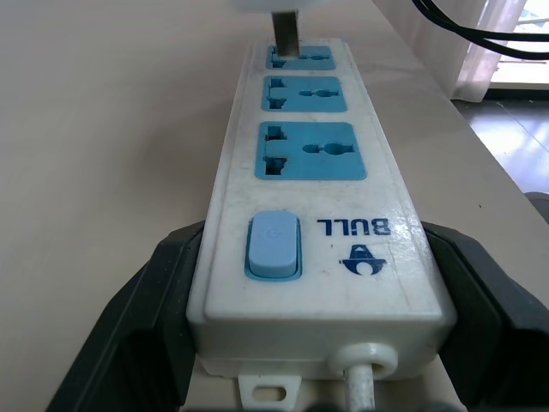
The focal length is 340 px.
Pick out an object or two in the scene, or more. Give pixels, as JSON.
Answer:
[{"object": "metal prong", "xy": [284, 34]}]

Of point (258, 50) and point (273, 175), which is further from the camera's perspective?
point (258, 50)

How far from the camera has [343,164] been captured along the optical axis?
10.2cm

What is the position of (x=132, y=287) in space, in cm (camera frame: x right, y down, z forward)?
(-2.9, 1.6, 6.8)

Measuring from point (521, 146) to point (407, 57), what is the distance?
3.830 feet

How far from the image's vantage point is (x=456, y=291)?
0.234ft

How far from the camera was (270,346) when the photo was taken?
7.4cm

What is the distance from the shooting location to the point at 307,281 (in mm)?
73

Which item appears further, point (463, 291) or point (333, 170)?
point (333, 170)

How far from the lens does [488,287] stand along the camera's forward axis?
6.4cm

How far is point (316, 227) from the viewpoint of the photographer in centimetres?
8.4

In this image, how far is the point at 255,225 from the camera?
0.081m

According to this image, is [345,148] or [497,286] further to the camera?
[345,148]

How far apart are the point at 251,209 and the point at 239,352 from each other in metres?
0.035

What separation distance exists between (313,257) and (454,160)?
0.116 metres

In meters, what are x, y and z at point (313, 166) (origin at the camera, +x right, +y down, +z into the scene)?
(0.012, -0.012, 0.101)

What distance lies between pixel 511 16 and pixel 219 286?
4.391ft

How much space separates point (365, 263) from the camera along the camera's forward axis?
77 mm
